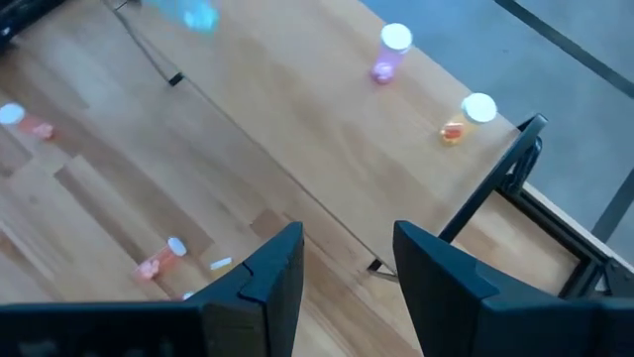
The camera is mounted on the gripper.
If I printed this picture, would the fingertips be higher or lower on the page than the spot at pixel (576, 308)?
Higher
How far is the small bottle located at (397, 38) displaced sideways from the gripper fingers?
Right: 5.3 centimeters
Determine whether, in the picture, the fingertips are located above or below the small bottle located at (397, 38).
Below
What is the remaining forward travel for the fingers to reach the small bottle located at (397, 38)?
Roughly 20.5 centimeters
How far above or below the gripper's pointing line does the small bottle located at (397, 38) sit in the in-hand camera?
Up: 7.2 centimeters
